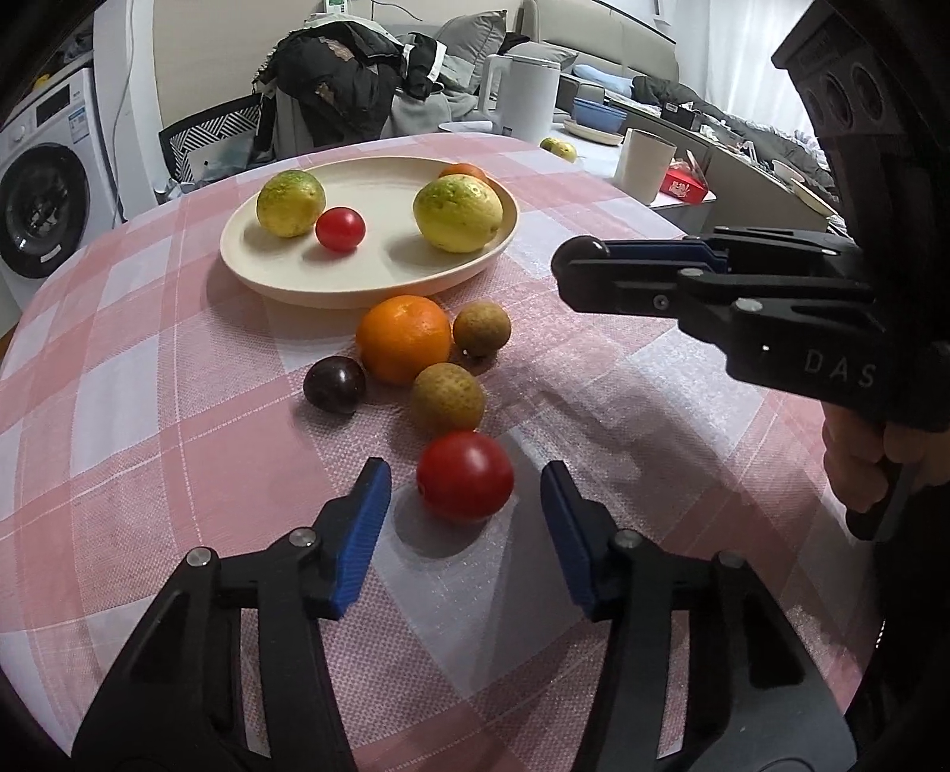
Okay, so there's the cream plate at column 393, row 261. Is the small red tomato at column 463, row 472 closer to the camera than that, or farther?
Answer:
closer
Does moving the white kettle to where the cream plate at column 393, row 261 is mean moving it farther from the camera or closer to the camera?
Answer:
closer
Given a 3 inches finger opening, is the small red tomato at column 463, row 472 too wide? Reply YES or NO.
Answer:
NO
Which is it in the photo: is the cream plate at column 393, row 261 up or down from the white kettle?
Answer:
down
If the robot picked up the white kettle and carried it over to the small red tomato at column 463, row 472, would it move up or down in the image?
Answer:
down
